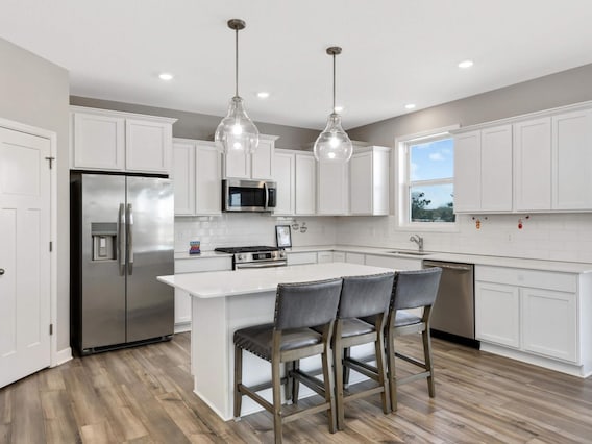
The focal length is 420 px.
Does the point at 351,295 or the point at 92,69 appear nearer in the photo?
the point at 351,295

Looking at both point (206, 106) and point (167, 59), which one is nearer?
point (167, 59)

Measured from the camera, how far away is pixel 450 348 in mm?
4354

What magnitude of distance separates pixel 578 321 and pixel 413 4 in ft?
9.36

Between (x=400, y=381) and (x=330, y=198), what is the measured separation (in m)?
3.66

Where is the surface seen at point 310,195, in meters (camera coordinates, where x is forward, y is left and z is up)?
(6.31, -0.21, 0.40)

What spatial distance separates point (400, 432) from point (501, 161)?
2952 mm

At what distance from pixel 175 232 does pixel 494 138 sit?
385 centimetres

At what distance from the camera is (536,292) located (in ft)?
12.6

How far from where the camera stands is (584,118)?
3.75 meters

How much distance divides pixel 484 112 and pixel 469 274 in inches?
73.3

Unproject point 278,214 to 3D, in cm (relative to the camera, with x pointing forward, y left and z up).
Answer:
(598, 25, 11)

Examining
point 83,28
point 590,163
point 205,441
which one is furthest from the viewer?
point 590,163

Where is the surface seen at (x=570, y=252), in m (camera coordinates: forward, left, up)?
(4.09, -2.61, -0.29)

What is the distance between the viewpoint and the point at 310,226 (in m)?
6.69

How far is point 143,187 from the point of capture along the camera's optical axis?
439cm

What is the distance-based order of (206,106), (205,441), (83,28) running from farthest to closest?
(206,106) > (83,28) > (205,441)

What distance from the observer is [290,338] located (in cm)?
254

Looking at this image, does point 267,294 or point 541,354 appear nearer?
point 267,294

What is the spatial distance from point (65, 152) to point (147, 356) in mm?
2108

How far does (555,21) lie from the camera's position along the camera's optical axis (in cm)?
311

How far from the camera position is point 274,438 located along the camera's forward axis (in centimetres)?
247

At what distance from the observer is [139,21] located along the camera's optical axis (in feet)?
9.88
